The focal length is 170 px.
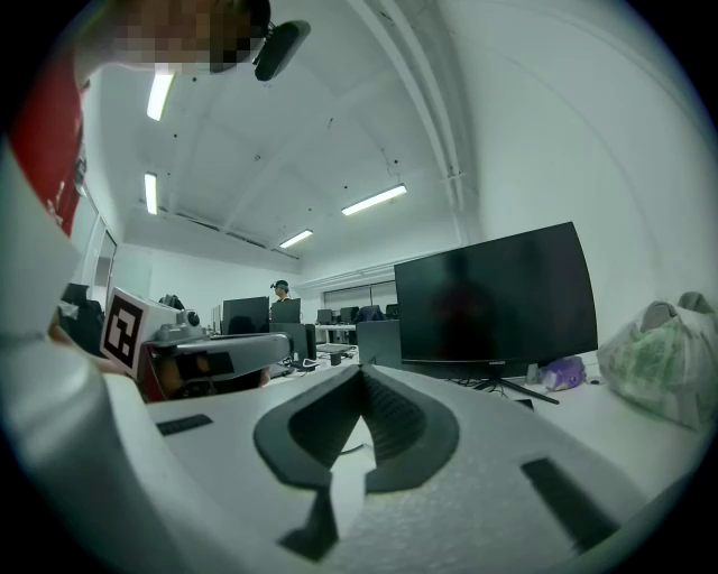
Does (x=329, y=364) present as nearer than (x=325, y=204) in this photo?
Yes

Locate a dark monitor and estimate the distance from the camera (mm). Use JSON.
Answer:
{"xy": [494, 297], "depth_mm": 408}

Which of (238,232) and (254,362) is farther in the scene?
(238,232)

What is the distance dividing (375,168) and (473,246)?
2.824 m

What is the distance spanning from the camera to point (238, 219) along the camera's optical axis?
355.2 centimetres

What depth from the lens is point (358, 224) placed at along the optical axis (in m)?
4.184

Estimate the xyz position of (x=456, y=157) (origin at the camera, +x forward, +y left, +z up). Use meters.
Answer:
(1.721, -1.232, 1.631)

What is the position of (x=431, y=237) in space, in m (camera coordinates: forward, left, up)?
(3.393, -1.502, 0.981)

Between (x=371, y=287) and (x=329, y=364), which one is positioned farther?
(x=371, y=287)

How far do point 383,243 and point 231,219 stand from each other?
377.5 centimetres

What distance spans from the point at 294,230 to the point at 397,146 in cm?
332.4

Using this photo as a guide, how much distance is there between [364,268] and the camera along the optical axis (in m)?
4.052

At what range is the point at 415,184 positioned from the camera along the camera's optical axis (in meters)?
2.867

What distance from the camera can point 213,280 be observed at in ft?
11.514

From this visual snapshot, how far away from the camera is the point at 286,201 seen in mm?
3239

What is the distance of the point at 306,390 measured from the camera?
0.230 feet

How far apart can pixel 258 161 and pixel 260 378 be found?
335.3 centimetres

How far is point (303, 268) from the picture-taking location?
19.004 feet
